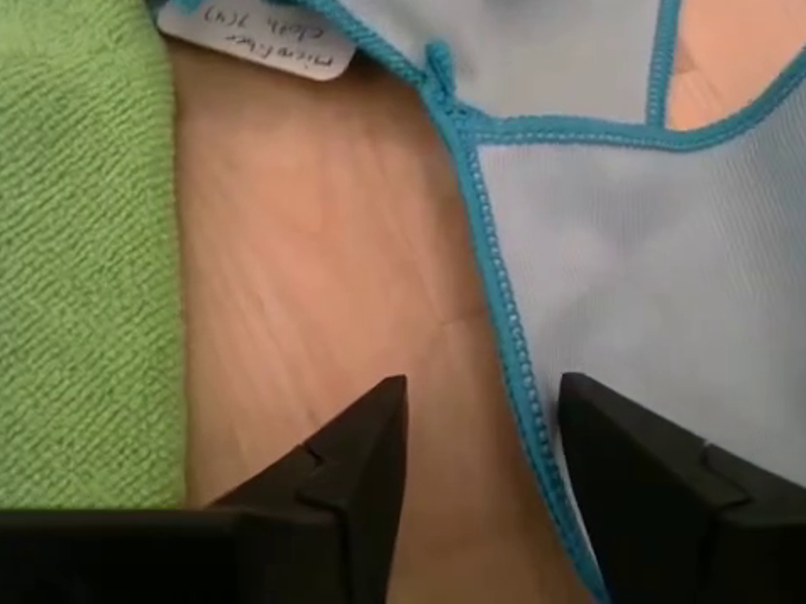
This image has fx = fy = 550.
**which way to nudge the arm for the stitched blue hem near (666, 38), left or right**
right

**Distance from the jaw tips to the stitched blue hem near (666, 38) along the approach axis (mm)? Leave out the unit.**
72

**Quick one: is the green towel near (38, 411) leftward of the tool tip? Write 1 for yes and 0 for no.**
1

